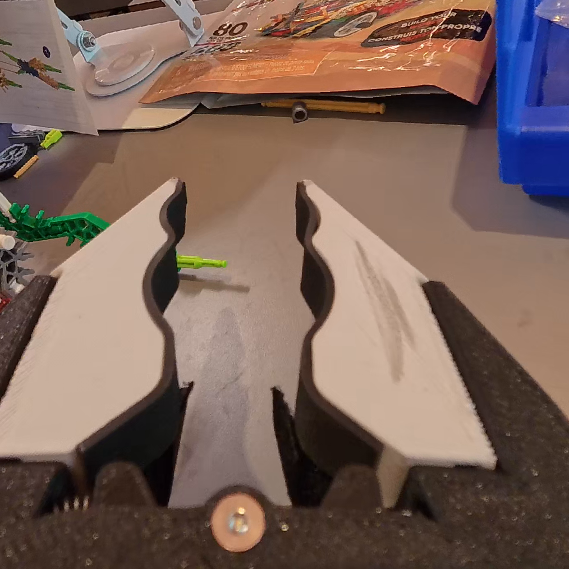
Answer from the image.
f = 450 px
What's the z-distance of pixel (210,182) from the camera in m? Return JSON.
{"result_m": 0.271}
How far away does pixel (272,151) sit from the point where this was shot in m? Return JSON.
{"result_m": 0.270}
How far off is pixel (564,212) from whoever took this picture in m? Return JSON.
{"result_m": 0.193}
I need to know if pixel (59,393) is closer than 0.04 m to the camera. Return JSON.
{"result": false}
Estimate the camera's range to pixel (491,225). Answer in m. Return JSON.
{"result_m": 0.200}
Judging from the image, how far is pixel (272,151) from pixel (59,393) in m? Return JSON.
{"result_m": 0.226}
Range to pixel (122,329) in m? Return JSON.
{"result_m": 0.080}
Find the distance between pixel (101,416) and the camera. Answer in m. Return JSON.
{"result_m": 0.067}
